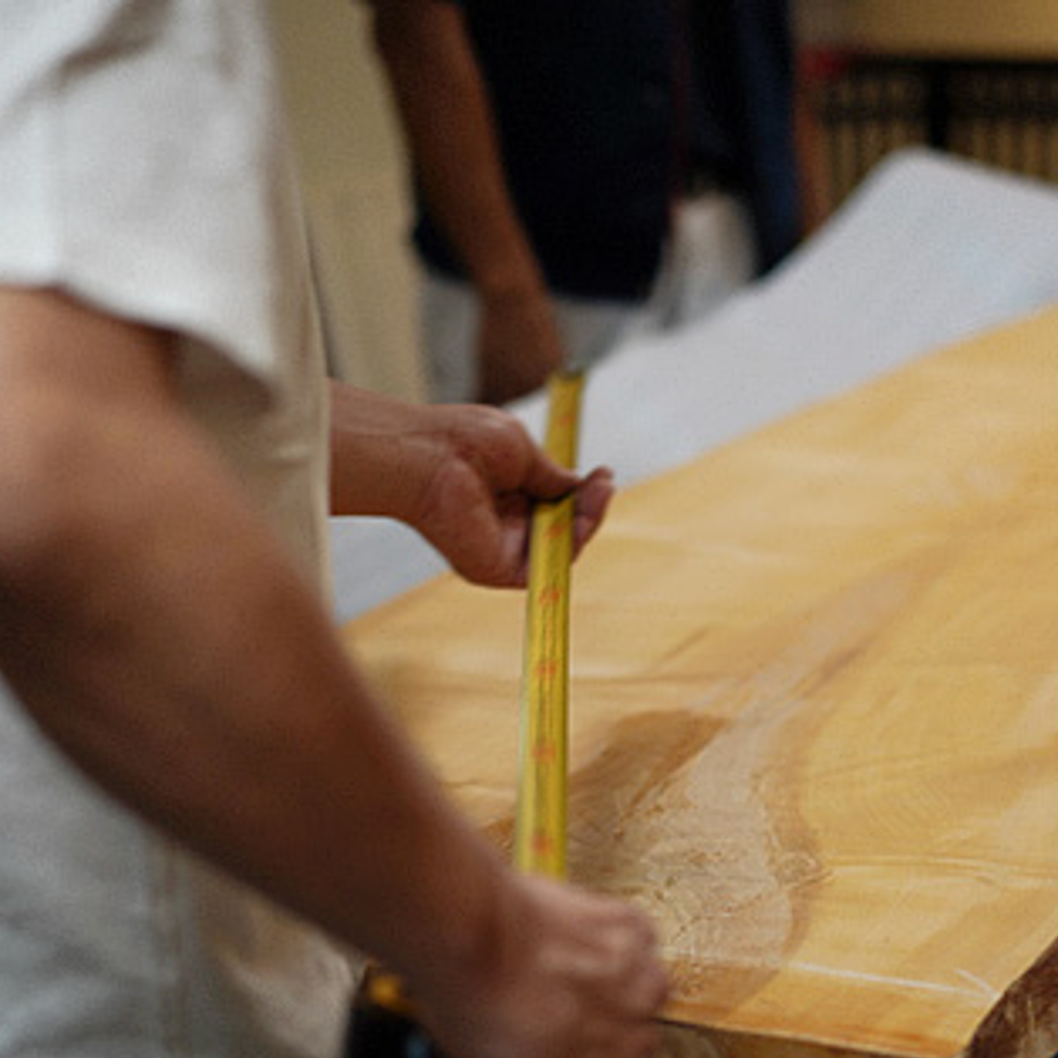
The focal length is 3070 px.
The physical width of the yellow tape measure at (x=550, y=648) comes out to 0.1 ft.
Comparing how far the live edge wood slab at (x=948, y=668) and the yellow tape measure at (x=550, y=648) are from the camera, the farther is the live edge wood slab.
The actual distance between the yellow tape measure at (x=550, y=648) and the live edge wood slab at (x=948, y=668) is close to 1.9 ft.
